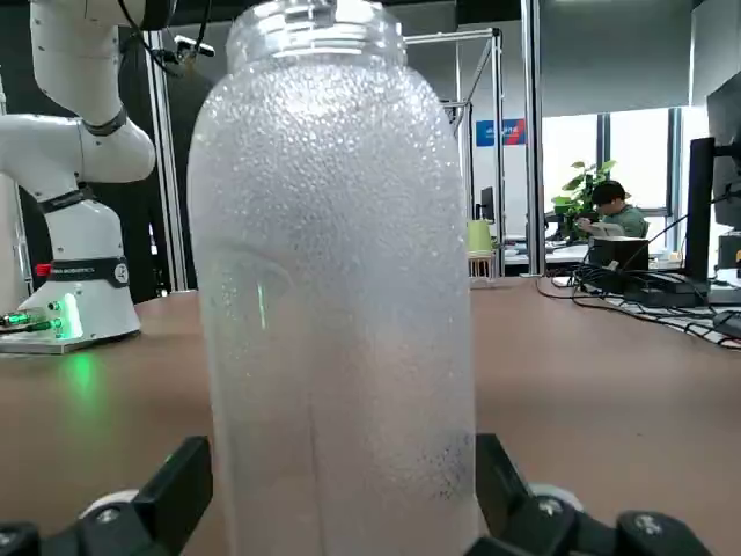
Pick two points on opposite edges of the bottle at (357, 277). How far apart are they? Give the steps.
Physical span ~ 7.8 cm
Edge pixels: (200, 286), (467, 272)
Span in the image = sqrt((467 - 200)**2 + (286 - 272)**2) = 267 px
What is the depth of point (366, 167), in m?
0.116
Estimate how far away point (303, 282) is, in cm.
11.8
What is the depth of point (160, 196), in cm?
153.7
